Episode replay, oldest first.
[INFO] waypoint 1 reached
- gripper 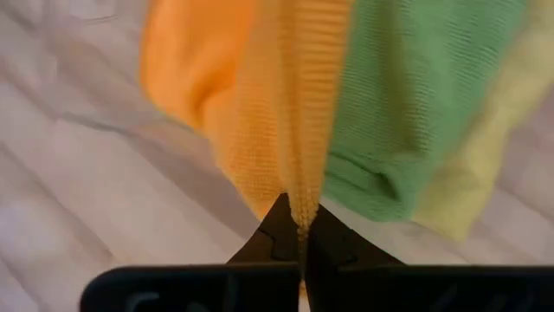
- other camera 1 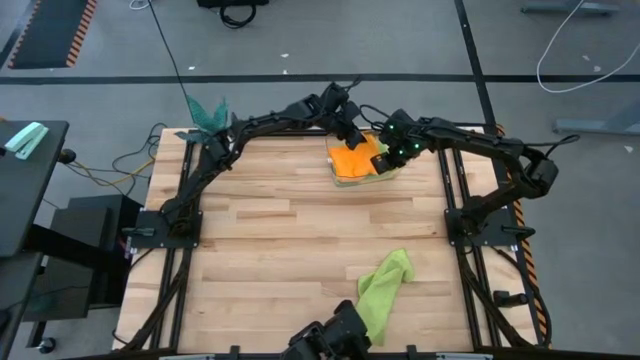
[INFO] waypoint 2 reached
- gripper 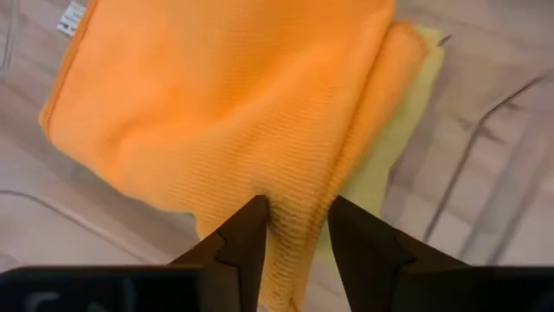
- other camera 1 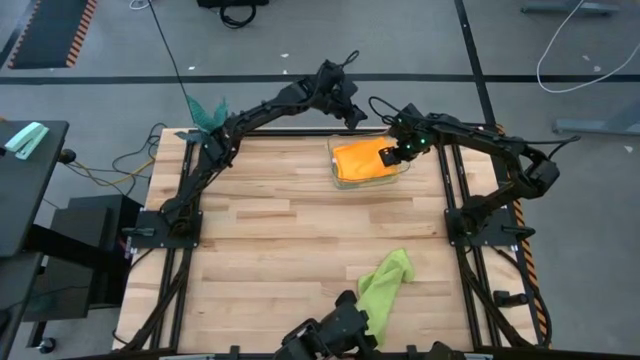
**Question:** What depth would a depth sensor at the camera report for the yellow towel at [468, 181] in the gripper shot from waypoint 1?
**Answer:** about 15.4 cm

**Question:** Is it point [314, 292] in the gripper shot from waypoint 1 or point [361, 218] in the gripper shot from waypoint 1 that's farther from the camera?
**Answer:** point [361, 218] in the gripper shot from waypoint 1

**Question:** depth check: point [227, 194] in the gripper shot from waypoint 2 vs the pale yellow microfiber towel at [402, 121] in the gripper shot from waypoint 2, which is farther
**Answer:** the pale yellow microfiber towel at [402, 121] in the gripper shot from waypoint 2

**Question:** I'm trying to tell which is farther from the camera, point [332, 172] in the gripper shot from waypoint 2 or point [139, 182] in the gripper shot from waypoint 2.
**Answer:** point [139, 182] in the gripper shot from waypoint 2

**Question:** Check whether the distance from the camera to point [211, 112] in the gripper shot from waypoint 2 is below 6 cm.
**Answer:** no

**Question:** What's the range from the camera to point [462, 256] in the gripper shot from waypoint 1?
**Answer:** about 17.9 cm

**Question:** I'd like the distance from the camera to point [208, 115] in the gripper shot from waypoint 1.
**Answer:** about 18.2 cm

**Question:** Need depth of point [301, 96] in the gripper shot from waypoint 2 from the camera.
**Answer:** about 12.3 cm

